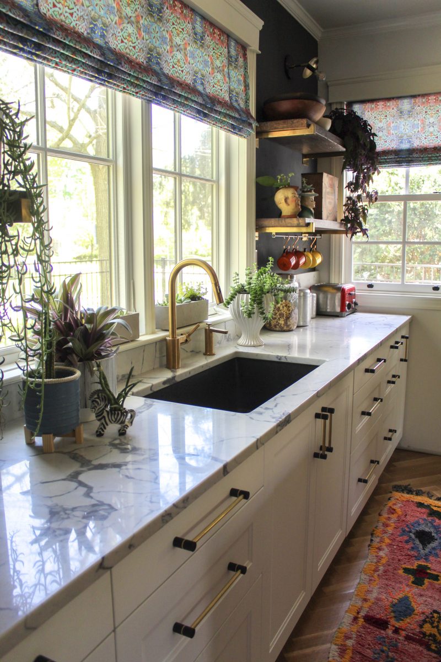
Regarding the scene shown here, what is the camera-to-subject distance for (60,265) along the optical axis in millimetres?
1819

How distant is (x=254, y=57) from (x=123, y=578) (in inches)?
99.5

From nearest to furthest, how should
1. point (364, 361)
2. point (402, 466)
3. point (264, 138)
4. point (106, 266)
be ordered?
point (106, 266)
point (364, 361)
point (264, 138)
point (402, 466)

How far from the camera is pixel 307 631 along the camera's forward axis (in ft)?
6.79

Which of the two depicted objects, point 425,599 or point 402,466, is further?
point 402,466

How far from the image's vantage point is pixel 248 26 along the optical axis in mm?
2584

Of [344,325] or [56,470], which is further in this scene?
[344,325]

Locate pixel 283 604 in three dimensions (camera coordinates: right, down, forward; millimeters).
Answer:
(201, 877, 1783)

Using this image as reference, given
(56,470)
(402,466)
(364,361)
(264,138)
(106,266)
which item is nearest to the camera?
(56,470)

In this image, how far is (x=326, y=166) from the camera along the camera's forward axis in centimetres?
396

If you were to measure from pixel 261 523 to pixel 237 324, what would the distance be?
46.4 inches

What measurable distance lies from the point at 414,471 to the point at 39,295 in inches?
115

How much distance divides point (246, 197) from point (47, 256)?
1.77m

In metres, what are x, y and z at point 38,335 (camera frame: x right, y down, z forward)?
(-0.42, 0.01, 1.30)

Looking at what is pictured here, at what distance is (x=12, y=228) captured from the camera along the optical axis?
5.19 feet

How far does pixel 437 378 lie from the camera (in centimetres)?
372

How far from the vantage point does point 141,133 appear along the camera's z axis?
2037mm

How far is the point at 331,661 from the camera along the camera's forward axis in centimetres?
191

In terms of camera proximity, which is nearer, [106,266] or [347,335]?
[106,266]

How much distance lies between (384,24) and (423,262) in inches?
60.6

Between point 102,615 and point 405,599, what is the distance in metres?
1.75

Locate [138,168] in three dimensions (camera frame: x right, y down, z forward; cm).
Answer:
(-30, -60, 205)

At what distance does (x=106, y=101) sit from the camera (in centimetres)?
199
